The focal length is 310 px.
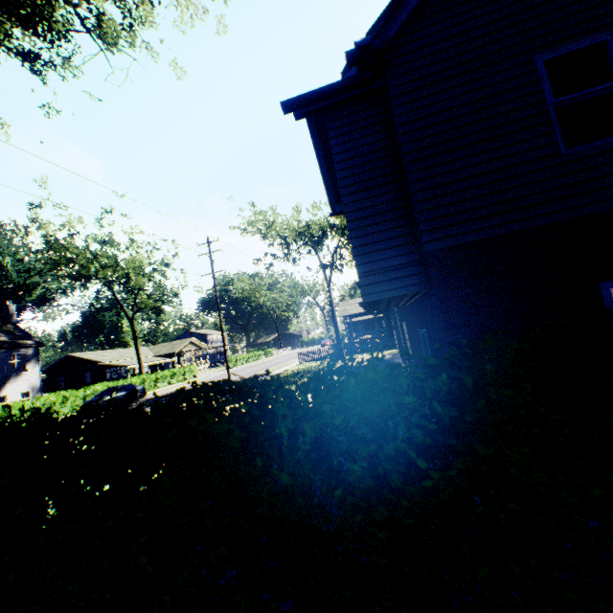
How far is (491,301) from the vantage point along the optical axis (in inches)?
179

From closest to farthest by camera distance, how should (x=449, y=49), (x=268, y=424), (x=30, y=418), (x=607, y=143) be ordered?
1. (x=268, y=424)
2. (x=30, y=418)
3. (x=607, y=143)
4. (x=449, y=49)

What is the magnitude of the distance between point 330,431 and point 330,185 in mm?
9331

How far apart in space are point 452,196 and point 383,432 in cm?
432

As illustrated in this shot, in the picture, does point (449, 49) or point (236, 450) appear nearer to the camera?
point (236, 450)

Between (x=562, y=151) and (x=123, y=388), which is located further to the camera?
(x=123, y=388)

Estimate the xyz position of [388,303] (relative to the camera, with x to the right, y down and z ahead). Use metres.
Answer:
(1.85, -0.08, 6.91)

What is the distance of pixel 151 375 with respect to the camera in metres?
34.2

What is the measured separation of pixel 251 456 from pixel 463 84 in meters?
6.01

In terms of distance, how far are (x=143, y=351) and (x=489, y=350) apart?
202ft

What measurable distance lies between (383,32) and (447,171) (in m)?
2.38

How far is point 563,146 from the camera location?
14.6 feet

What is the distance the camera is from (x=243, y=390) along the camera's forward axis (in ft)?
9.61

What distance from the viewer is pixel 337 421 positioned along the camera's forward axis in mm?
1669

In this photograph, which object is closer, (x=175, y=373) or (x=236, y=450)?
(x=236, y=450)

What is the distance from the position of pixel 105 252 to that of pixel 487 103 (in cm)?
3919

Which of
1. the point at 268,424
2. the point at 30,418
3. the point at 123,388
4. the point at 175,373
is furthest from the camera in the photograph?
the point at 175,373

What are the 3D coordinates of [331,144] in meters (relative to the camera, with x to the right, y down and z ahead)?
(0.48, -3.09, 5.83)

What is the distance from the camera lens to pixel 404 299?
6645 millimetres

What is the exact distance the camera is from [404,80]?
504cm

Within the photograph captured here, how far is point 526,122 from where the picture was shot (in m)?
4.59

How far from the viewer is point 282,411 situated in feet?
5.51

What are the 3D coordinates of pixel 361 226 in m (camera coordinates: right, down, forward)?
(1.01, -1.46, 5.60)
